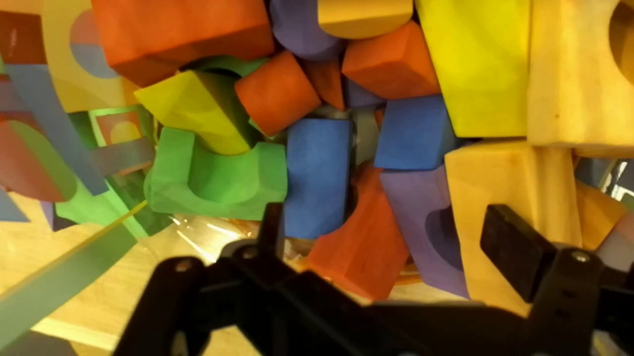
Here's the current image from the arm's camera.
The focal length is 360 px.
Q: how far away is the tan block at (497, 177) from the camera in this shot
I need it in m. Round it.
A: It's 0.15 m away.
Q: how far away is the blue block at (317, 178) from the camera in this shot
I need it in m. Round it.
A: It's 0.20 m away.
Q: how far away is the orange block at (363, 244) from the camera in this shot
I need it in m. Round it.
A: It's 0.19 m away.
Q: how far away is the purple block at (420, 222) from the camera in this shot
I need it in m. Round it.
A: It's 0.19 m away.
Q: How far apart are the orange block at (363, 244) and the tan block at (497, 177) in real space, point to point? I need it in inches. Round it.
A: 3 in or so.
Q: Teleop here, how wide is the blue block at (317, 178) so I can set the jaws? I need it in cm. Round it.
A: Probably around 3 cm.
